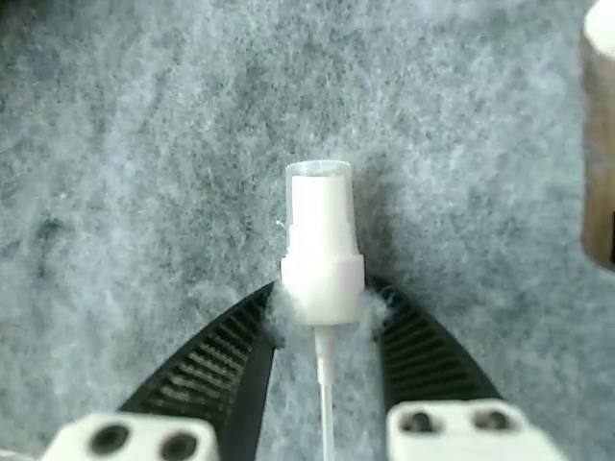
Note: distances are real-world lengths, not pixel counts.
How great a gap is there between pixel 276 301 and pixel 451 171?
5.5 cm

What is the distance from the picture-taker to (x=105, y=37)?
129mm

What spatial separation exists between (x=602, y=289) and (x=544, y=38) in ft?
0.197

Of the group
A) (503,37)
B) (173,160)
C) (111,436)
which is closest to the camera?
(111,436)

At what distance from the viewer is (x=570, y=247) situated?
0.339ft

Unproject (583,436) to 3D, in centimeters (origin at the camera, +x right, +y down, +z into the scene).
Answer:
(6.8, 5.1, 10.7)

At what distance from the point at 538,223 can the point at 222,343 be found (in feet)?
0.264

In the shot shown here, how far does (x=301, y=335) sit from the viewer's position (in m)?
0.114

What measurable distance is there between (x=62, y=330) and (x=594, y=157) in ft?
0.526

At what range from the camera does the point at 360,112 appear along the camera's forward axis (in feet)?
0.368

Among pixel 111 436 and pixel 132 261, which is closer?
pixel 111 436

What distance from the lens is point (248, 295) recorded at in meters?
0.124

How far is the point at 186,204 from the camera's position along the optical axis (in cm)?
12.7

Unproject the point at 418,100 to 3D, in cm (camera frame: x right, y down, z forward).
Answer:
(2.8, -3.2, 10.8)

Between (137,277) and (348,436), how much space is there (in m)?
0.078

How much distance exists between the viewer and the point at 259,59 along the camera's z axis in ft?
0.386

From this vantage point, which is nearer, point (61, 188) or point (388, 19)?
point (388, 19)

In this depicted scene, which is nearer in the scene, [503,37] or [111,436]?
[111,436]

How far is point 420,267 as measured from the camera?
0.113 metres

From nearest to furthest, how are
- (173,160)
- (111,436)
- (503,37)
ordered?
(111,436)
(503,37)
(173,160)

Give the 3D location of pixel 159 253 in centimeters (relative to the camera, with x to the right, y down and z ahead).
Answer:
(-4.5, 0.7, 13.1)

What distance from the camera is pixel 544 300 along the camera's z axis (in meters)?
0.106

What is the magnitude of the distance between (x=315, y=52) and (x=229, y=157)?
3.7 cm
